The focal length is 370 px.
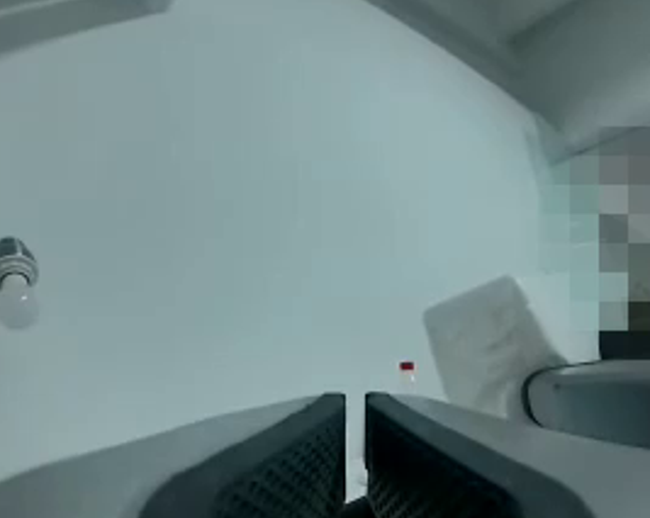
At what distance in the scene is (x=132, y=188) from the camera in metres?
0.712

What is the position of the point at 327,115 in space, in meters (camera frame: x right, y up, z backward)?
(0.004, 0.436, -1.061)

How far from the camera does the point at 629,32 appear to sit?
2.008 metres

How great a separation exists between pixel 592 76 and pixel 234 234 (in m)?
3.101

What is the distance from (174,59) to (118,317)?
2.078ft

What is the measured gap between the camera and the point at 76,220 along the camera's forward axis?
0.641 meters

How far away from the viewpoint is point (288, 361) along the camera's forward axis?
2.691ft

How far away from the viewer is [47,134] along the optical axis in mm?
630

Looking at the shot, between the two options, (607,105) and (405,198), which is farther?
(607,105)

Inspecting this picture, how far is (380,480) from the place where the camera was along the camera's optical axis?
0.323ft

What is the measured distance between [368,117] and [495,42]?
7.147ft

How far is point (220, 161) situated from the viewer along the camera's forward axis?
83.5 centimetres

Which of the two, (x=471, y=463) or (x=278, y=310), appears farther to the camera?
(x=278, y=310)

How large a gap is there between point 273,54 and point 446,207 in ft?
2.606

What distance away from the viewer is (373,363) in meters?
0.947

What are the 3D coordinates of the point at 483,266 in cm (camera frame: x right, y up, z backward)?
(60.4, -3.6, -133.5)

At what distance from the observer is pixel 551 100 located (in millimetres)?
2563

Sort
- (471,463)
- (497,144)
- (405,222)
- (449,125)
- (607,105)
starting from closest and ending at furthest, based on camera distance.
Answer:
(471,463), (405,222), (449,125), (497,144), (607,105)

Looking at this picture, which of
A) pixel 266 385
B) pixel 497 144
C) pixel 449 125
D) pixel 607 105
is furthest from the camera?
pixel 607 105

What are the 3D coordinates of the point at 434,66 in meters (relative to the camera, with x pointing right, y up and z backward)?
(0.511, 0.904, -1.535)

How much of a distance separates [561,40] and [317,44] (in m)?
2.665

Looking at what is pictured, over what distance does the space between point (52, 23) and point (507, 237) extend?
1744 millimetres
